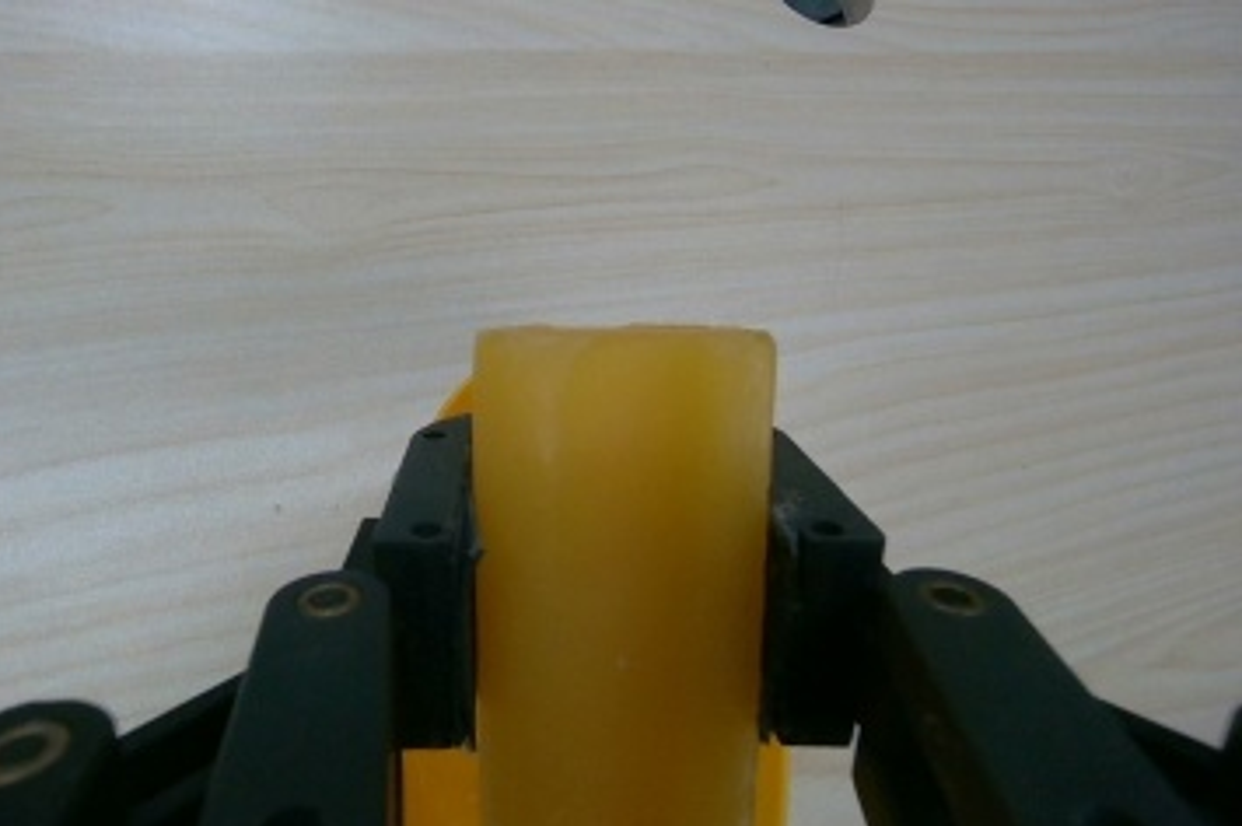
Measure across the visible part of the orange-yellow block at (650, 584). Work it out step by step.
True size ≈ 2.9 cm
Opposite edges: (481, 584), (760, 584)
Apparent size = 760 - 481 = 279 px
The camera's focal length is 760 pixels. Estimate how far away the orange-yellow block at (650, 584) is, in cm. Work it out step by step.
Depth = focal length * true size / apparent size = 760 * 2.9 / 279 = 7.9 cm
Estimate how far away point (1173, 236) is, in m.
0.292
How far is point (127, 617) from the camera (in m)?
0.164
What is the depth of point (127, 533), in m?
0.169
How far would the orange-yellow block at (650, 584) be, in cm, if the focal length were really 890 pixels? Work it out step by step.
Depth = focal length * true size / apparent size = 890 * 2.9 / 279 = 9.3 cm
